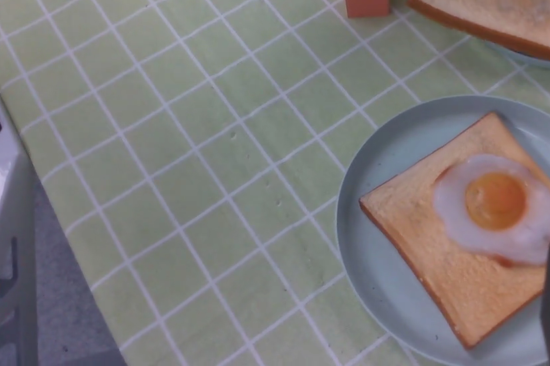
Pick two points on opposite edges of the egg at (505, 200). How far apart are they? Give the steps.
True span ≈ 6.7 cm
Edges: (468, 250), (529, 170)
Apparent span = sqrt((529 - 468)^2 + (250 - 170)^2) = 101 px
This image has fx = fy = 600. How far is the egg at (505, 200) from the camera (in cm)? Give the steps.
Distance from the camera = focal length * true span / apparent span = 600 * 6.7 / 101 = 39.8 cm
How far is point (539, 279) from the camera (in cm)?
37.5
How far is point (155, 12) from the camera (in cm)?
51.8
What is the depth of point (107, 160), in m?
0.456
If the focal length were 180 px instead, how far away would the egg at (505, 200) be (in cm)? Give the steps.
Distance from the camera = focal length * true span / apparent span = 180 * 6.7 / 101 = 11.9 cm
